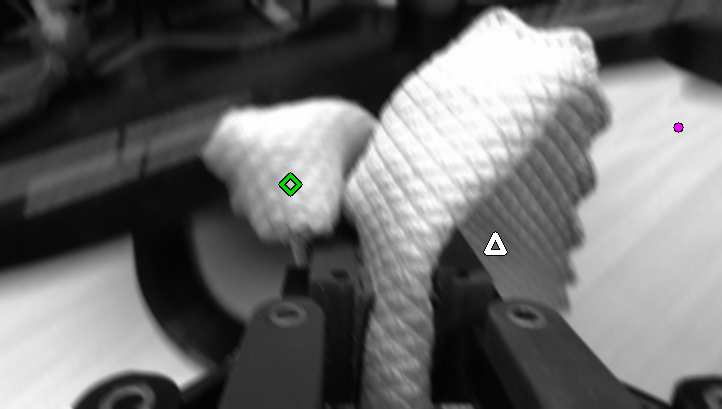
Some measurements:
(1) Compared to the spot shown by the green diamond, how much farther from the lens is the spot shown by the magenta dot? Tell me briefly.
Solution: Roughly 13.4 in farther from the camera.
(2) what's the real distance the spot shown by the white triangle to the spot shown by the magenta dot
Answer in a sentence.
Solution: It comes to 16.3 in.
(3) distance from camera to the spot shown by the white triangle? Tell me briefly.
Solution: Close to 4.8 in.
